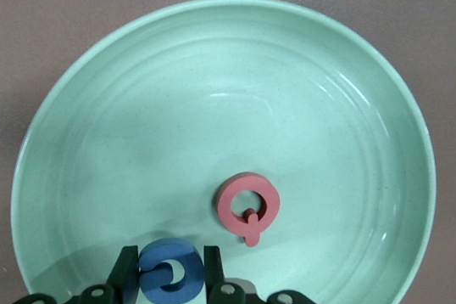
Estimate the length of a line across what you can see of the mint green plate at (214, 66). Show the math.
True span ≈ 18.6 cm
Edges: (25, 135), (435, 181)
Span in the image = √((435 − 25)² + (181 − 135)²) = 413 px
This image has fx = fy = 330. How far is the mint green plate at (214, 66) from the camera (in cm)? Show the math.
Distance from the camera = focal length × true span ÷ span in the image = 330 × 18.6 ÷ 413 = 14.9 cm
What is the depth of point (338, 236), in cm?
18.3
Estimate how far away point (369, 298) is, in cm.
17.6
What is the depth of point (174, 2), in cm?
15.5
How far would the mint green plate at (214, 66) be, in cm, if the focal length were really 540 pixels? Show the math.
Distance from the camera = focal length × true span ÷ span in the image = 540 × 18.6 ÷ 413 = 24.3 cm
